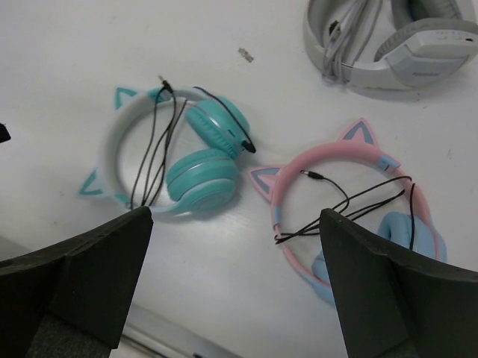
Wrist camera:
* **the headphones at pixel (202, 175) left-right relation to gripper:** left
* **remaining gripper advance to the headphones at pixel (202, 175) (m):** 0.127
